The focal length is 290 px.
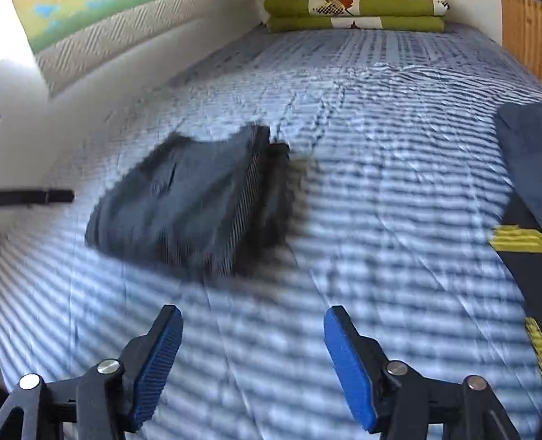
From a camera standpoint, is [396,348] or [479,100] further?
[479,100]

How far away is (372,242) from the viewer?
0.266 m

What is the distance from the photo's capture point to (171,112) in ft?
2.110

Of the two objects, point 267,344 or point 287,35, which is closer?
point 267,344

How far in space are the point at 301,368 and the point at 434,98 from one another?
499mm

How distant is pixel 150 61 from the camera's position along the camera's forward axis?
34.72 inches

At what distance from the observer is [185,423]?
0.182 metres

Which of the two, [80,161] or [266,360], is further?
[80,161]

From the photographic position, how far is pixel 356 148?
1.219 ft

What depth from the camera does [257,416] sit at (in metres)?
0.180

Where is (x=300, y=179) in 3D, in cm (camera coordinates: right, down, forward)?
(3.6, -5.0, 35.2)

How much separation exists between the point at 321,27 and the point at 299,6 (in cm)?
15.2

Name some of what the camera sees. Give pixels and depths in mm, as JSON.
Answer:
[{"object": "bedspread", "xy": [381, 202], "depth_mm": 297}]

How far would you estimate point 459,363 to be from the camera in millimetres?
167

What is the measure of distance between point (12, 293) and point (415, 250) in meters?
0.613

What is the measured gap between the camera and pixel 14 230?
498 millimetres

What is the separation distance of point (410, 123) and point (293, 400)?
402 mm

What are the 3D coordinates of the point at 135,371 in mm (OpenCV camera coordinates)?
(-40, 45, 69)
